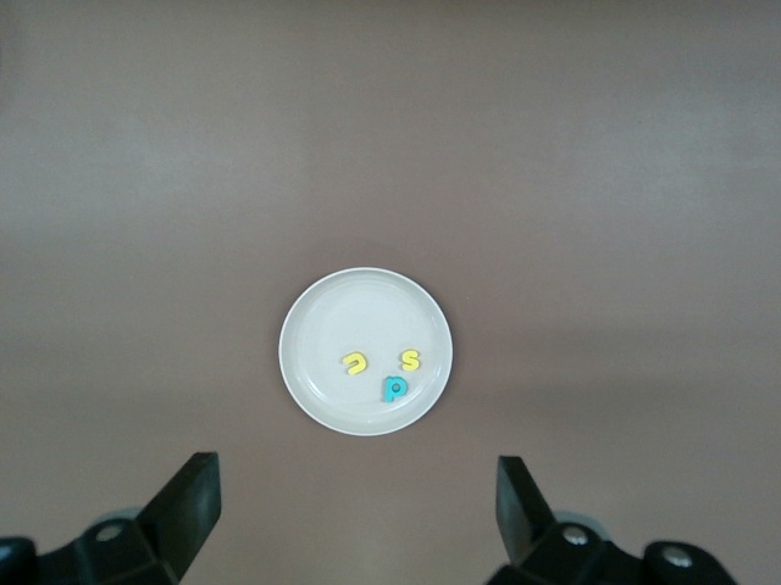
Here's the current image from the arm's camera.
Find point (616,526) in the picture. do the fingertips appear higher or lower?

higher

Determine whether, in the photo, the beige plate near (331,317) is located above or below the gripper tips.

above

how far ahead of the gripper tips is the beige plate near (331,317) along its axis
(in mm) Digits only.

390

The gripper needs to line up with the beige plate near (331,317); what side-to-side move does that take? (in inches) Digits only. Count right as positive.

-2.3

